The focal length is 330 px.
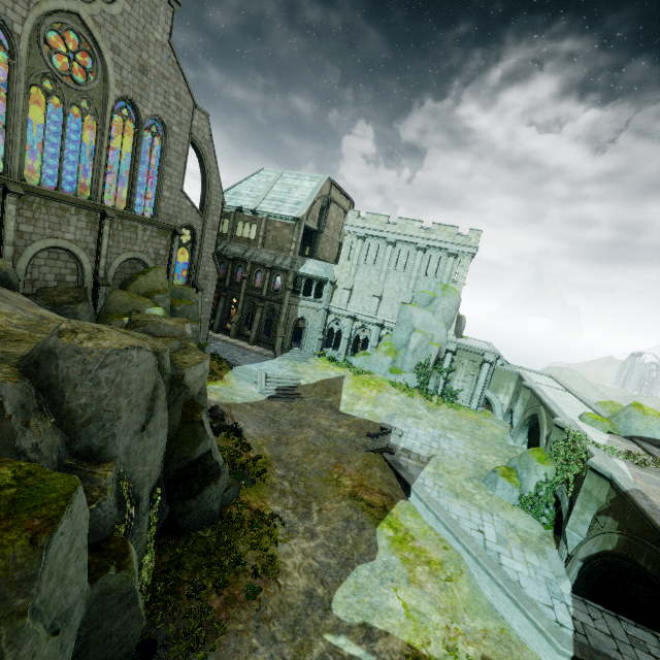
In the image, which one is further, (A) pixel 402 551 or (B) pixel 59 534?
(A) pixel 402 551

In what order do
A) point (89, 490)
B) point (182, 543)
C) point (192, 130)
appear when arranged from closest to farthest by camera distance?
point (89, 490), point (182, 543), point (192, 130)

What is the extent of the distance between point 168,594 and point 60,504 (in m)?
8.05

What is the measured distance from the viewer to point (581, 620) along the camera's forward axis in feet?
38.5

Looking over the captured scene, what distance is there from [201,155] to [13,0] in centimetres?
1263

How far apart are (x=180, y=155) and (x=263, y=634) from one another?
29139mm

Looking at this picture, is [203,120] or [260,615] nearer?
[260,615]

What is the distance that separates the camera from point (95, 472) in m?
7.69

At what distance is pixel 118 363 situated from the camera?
805cm

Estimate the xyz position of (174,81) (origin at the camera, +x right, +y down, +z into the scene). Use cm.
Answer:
(-1103, -1763, 2345)

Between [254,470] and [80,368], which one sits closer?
[80,368]

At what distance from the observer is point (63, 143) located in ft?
60.9

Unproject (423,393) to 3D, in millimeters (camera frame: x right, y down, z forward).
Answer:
(8750, 5946, 30938)

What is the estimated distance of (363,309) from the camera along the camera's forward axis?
36219 mm

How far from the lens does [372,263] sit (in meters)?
35.9

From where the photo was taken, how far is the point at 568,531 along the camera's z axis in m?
13.7

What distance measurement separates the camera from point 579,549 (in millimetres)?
13094

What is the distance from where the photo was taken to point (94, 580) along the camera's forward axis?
247 inches

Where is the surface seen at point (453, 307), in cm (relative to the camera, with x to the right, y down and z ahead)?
(1213, -218, 3247)

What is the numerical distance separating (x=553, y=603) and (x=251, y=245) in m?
36.9

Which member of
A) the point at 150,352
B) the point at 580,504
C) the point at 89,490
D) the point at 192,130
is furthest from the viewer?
the point at 192,130

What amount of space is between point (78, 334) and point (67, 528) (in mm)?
4524

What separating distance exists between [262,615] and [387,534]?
6468 mm
